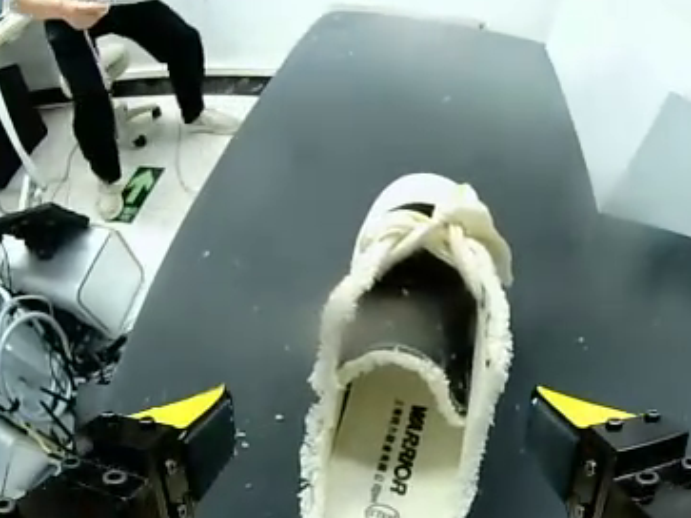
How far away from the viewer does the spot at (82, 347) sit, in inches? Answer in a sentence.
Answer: From the lens, the spot at (82, 347) is about 34.8in away.
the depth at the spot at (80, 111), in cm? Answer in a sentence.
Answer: Looking through the camera, the spot at (80, 111) is about 102.1cm away.
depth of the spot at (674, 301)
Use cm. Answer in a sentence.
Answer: From where the picture was taken, the spot at (674, 301) is about 25.9cm away.
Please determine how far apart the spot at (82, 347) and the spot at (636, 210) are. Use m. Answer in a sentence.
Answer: The 3D distance between the spot at (82, 347) and the spot at (636, 210) comes to 1.166m.
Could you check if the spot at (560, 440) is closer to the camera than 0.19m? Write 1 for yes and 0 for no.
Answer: 1
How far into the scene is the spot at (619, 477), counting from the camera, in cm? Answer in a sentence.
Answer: The distance from the camera to the spot at (619, 477) is 5.7cm.
